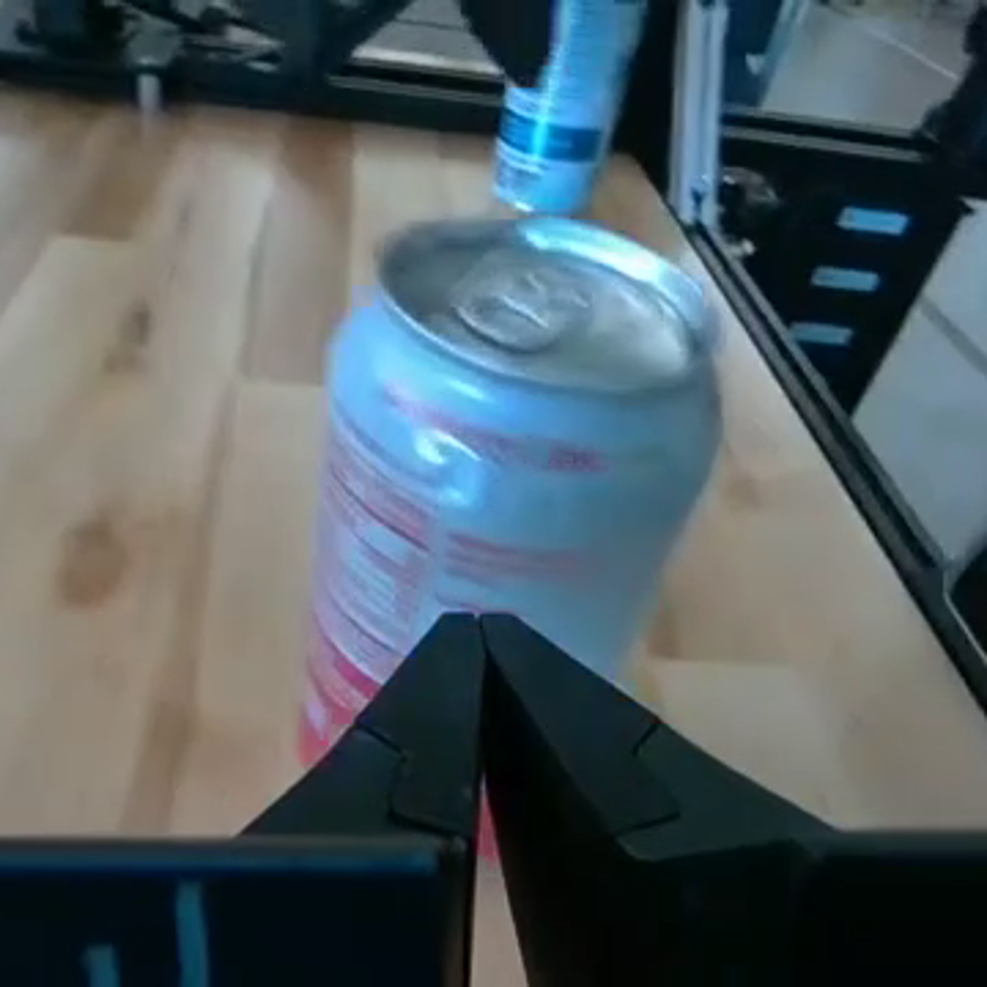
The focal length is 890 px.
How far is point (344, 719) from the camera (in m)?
0.17
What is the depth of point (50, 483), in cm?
27.2
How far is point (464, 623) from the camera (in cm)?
10.1
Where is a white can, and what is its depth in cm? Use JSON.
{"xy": [519, 456], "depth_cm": 12.5}
